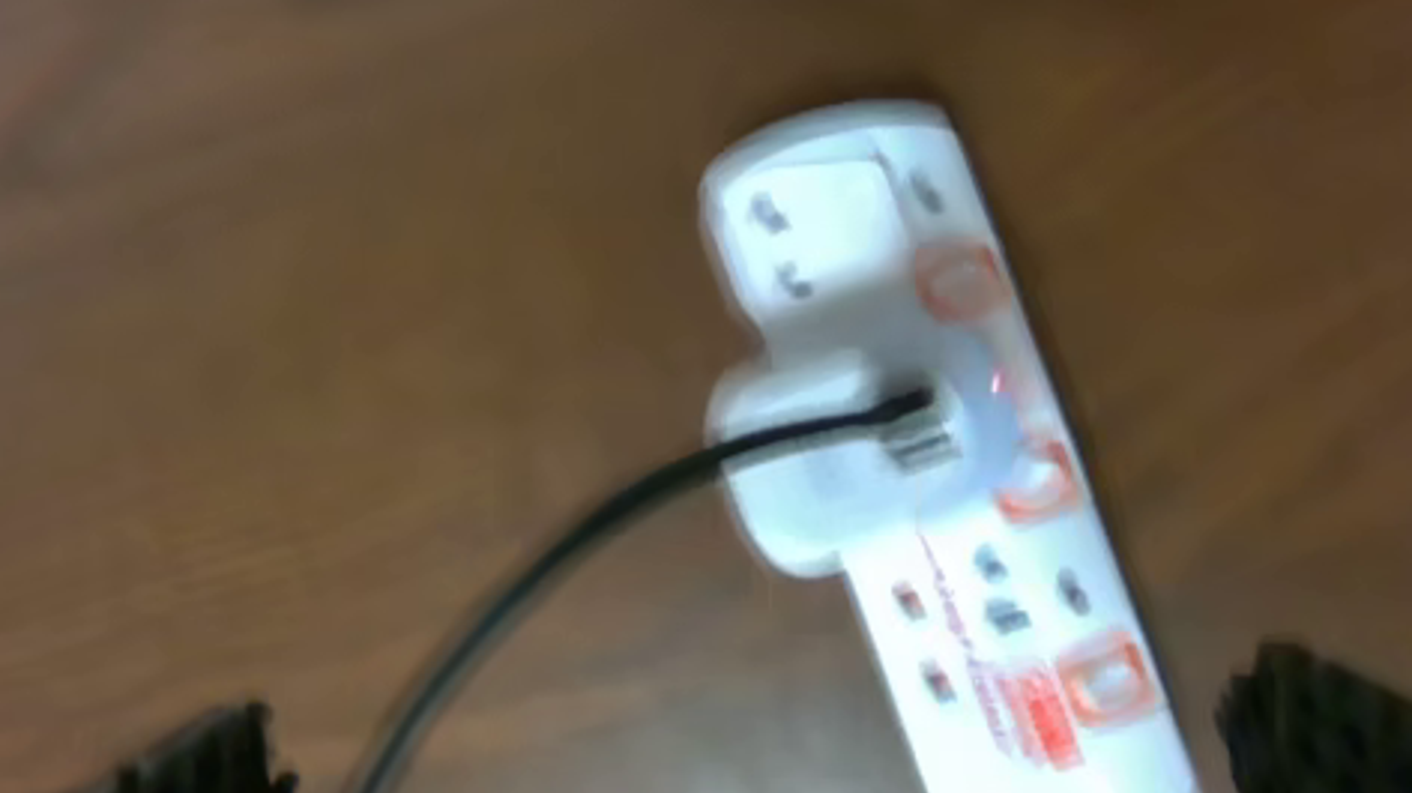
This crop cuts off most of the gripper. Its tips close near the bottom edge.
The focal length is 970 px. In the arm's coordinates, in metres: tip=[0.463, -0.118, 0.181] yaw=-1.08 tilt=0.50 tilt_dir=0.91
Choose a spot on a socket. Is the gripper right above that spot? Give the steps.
Socket: at (967, 513)
Spot straight below the gripper: (843, 567)
Offset right in the image ~ 0.027 m
Offset up in the image ~ 0.013 m
Image right, in the arm's axes = (cos(yaw), sin(yaw)) = (cos(-1.08), sin(-1.08)) = (0.471, -0.882)
Image up, in the arm's axes = (-sin(yaw), cos(yaw)) = (0.882, 0.471)
Move = offset right * image right + offset up * image up = 0.027 * (0.471, -0.882) + 0.013 * (0.882, 0.471) = (0.024, -0.018) m
Target = tip + move = (0.463, -0.118) + (0.024, -0.018) = (0.487, -0.136) m
Length of the move = sqrt(0.024**2 + (-0.018)**2) = 0.030 m
Lined up (within 0.02 m)? 0.030 >= 0.02, so no
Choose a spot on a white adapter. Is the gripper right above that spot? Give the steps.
White adapter: at (821, 441)
Spot straight below the gripper: (843, 567)
Offset right in the image ~ -0.006 m
Offset up in the image ~ 0.029 m
Image right, in the arm's axes = (cos(yaw), sin(yaw)) = (cos(-1.08), sin(-1.08)) = (0.471, -0.882)
Image up, in the arm's axes = (-sin(yaw), cos(yaw)) = (0.882, 0.471)
Move = offset right * image right + offset up * image up = -0.006 * (0.471, -0.882) + 0.029 * (0.882, 0.471) = (0.023, 0.019) m
Target = tip + move = (0.463, -0.118) + (0.023, 0.019) = (0.486, -0.099) m
Length of the move = sqrt(0.023**2 + 0.019**2) = 0.030 m
Lined up (within 0.02 m)? 0.030 >= 0.02, so no
